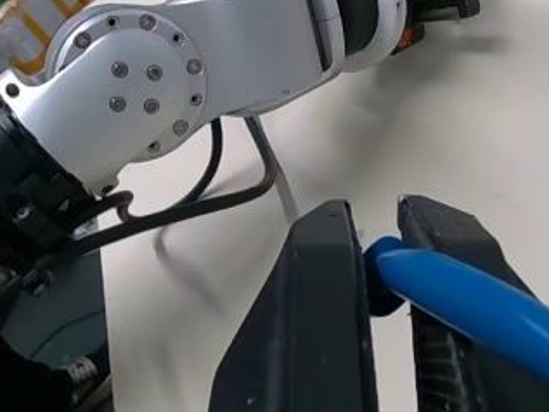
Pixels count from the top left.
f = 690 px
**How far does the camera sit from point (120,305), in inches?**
approximately 13 inches

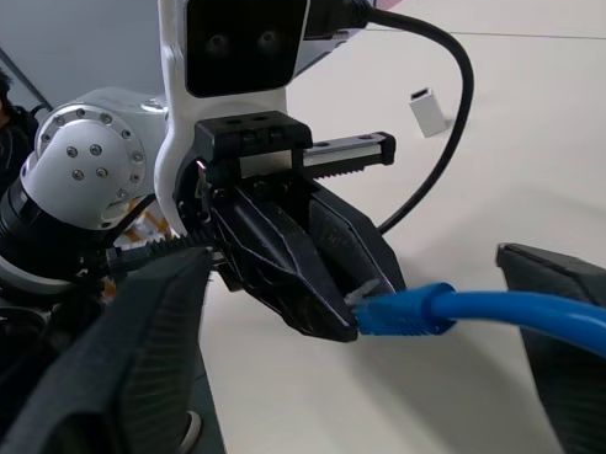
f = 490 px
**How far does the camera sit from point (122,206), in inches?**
approximately 10 inches

